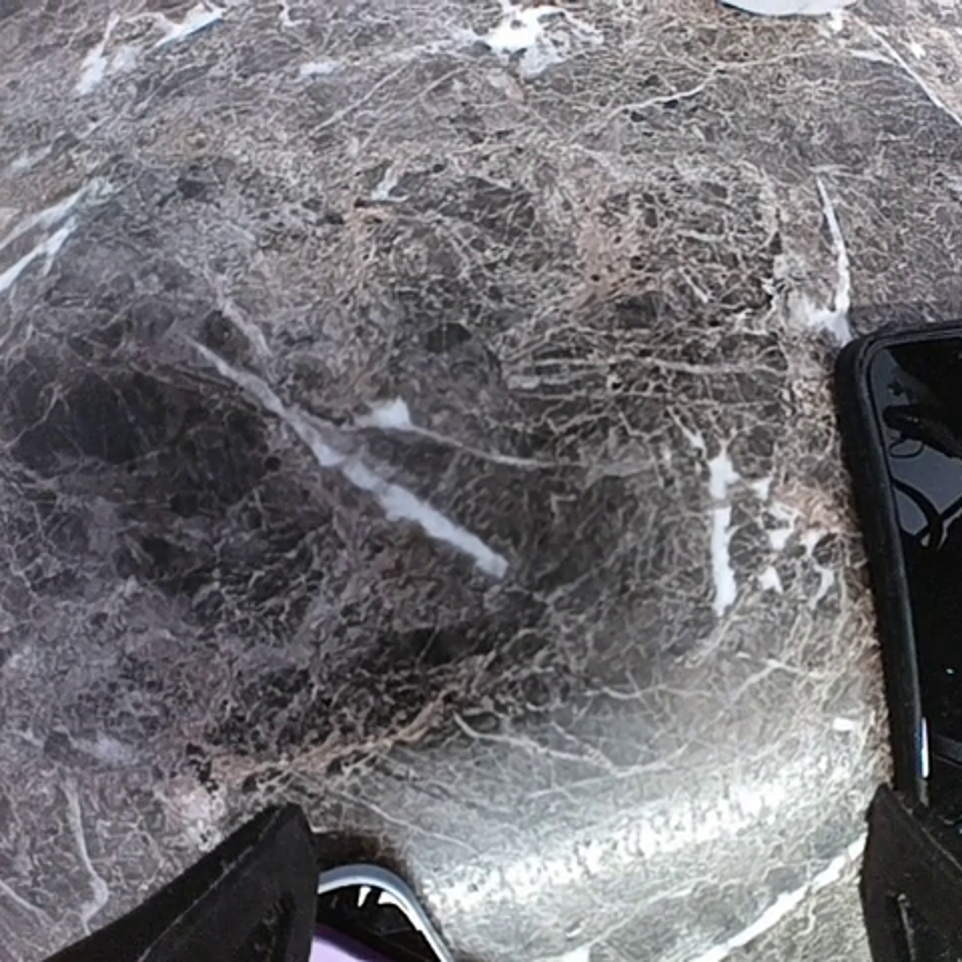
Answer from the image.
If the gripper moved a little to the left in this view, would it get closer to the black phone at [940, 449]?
No
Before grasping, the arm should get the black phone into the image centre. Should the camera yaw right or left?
Right
